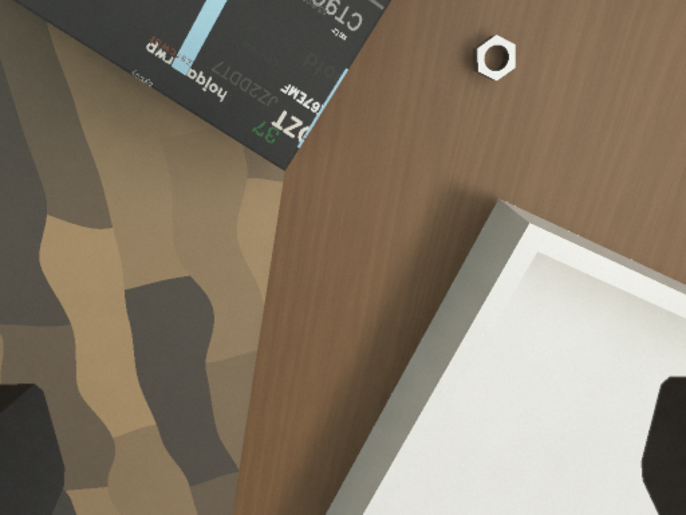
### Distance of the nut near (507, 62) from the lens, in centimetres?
20

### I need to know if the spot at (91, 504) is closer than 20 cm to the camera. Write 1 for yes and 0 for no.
0

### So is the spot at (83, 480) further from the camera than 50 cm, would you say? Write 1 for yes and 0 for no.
0

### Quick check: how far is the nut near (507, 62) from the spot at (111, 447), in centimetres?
22

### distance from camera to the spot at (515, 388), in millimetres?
246

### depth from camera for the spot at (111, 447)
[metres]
0.25

